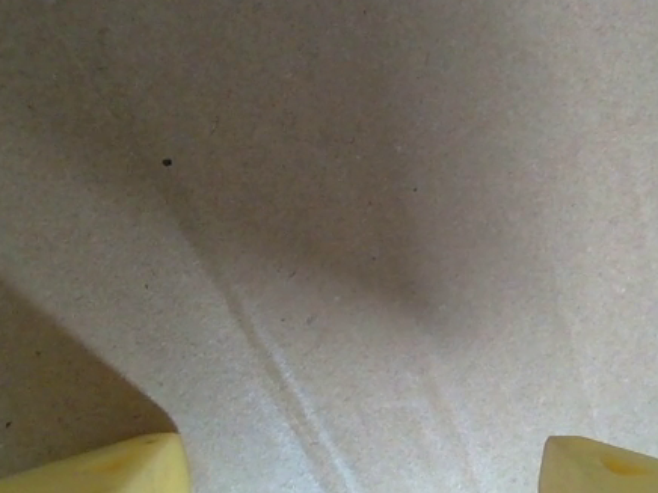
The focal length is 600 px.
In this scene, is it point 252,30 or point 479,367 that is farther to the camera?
point 479,367

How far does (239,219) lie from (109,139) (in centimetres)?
2.0

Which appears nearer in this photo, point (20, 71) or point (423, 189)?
point (20, 71)

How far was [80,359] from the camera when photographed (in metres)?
0.087

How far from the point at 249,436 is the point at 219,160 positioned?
0.047 meters

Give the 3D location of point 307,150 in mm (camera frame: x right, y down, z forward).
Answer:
(-3, -14, 86)

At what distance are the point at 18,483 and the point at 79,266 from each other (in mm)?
28

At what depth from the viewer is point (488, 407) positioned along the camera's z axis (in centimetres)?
11.6

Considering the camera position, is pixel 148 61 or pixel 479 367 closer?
pixel 148 61

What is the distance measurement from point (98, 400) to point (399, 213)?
0.175 feet

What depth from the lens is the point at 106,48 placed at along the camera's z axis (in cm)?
7.3

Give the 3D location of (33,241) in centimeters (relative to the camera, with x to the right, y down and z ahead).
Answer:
(-3.8, -0.1, 7.9)

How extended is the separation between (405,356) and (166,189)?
0.050m

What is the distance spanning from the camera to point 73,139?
0.249 feet

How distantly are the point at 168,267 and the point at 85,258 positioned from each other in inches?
0.43

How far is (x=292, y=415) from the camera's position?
10.1 cm

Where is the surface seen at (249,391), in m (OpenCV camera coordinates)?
(-0.013, 0.023, 0.097)

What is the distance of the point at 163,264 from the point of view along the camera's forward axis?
85 mm

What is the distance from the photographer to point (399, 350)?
4.08 inches

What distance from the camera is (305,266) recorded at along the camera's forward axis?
9.2 centimetres

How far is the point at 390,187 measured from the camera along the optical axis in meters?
0.092
